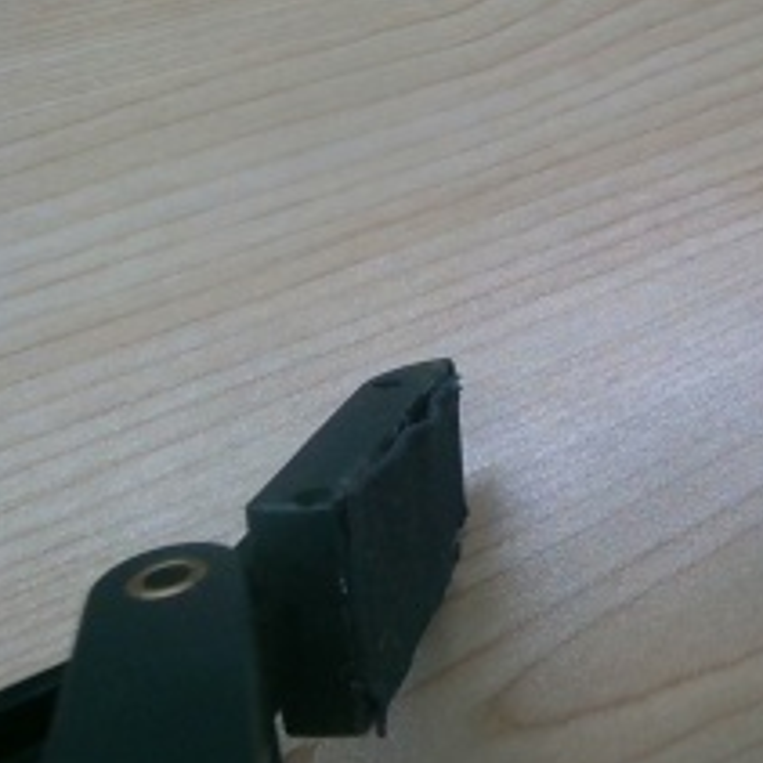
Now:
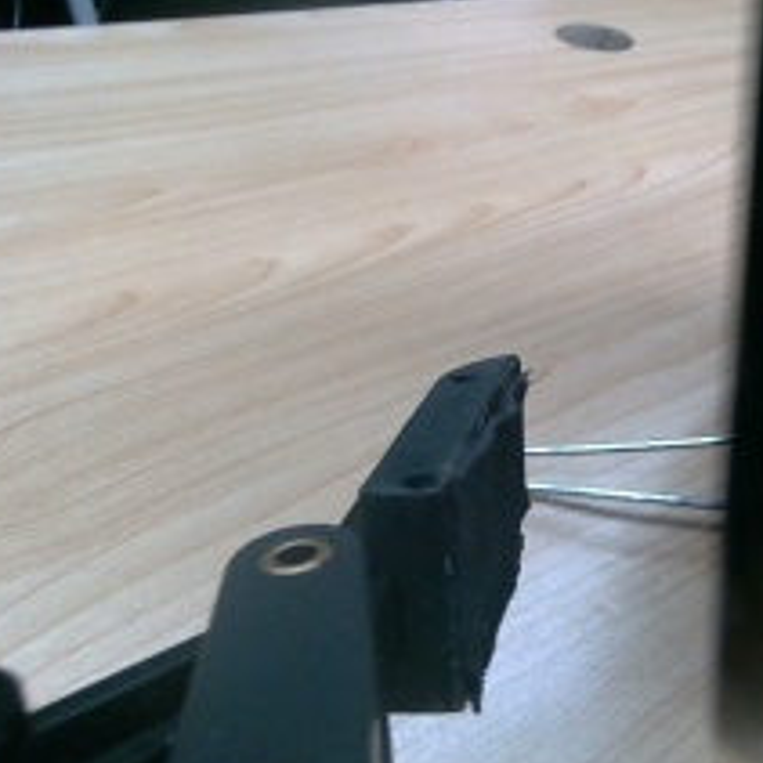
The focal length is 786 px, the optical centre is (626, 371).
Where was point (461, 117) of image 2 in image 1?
out of view
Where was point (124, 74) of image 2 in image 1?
out of view
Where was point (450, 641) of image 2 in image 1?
on the gripper
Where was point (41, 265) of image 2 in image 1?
out of view
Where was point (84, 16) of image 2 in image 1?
out of view
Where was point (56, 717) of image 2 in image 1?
on the gripper
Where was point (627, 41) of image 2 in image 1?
out of view
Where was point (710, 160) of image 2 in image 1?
out of view
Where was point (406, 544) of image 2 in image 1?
on the gripper
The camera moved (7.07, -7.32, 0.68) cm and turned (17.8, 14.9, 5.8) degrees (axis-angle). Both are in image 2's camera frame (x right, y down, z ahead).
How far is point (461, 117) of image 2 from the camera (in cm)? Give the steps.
In image 1: out of view, so can't triangulate
Depth ≈ 36.9 cm
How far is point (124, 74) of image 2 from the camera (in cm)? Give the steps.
In image 1: out of view, so can't triangulate
Depth ≈ 35.1 cm
